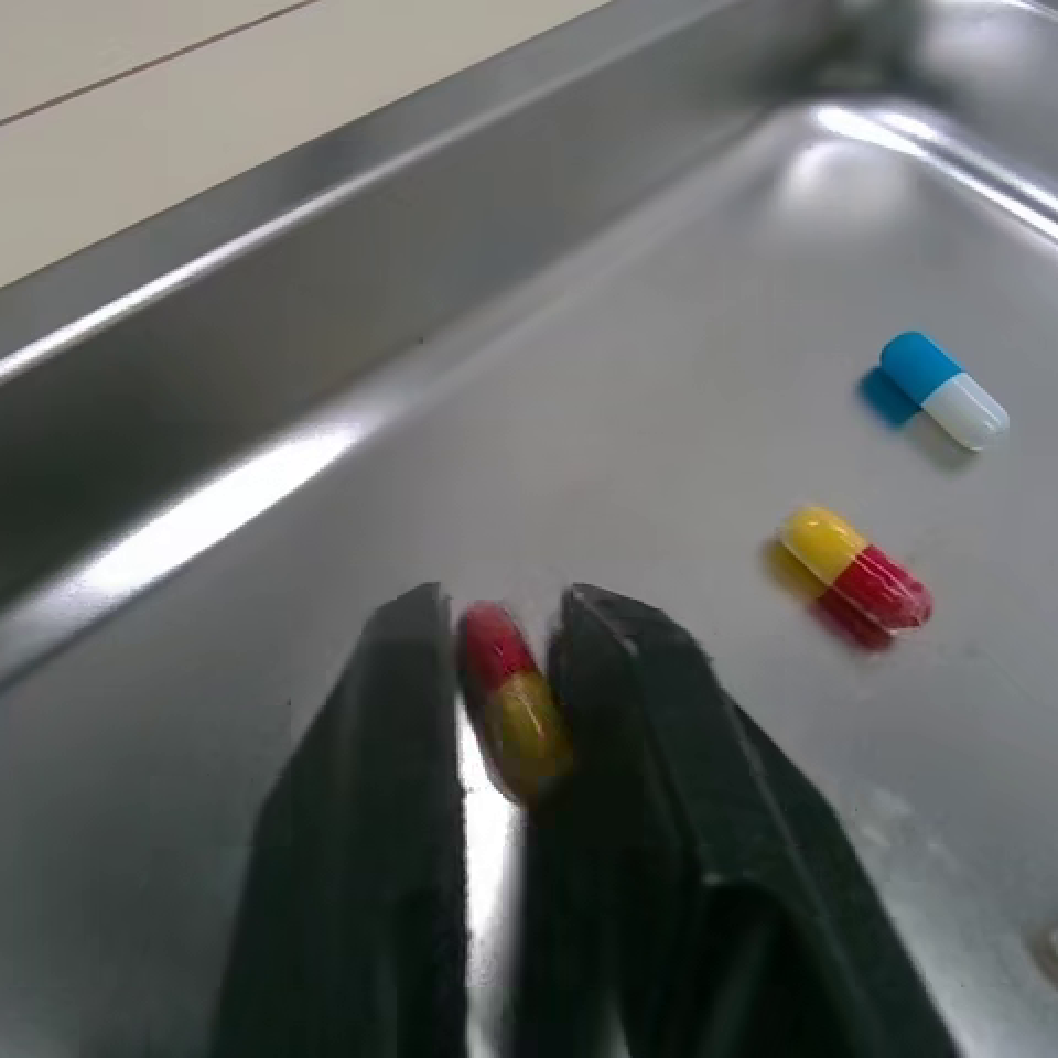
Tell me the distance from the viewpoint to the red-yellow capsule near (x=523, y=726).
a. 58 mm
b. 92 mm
b
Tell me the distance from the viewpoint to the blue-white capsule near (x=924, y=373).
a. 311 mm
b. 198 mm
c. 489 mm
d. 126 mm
d
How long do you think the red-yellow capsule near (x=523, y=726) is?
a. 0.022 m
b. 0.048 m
a
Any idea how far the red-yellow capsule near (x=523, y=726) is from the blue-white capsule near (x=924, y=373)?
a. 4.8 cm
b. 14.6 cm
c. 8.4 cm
c
